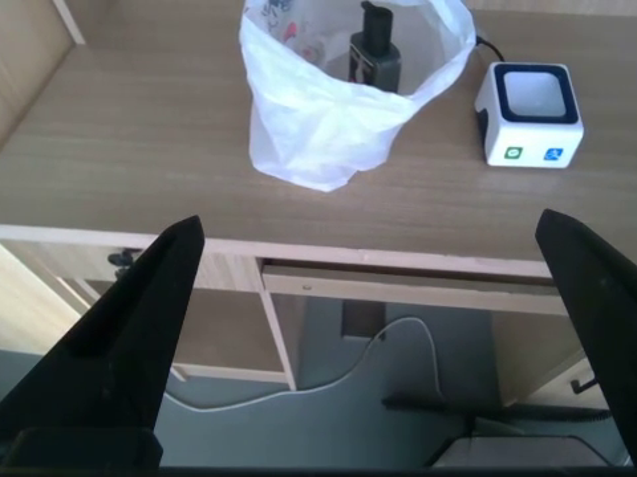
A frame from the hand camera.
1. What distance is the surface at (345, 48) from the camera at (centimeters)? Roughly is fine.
60 centimeters.
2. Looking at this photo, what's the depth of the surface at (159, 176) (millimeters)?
490 millimeters.
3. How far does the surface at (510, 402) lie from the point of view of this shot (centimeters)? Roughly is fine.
95 centimeters.
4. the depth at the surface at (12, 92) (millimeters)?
551 millimeters.
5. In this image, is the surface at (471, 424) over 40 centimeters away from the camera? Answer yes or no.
Yes.
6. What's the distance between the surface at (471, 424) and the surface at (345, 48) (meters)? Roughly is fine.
0.84 meters.
